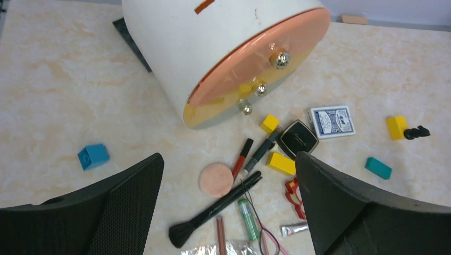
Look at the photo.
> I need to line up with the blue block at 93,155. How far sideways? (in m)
Maybe 0.217 m to the left.
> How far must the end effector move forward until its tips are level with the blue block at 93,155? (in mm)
I'd say 119 mm.
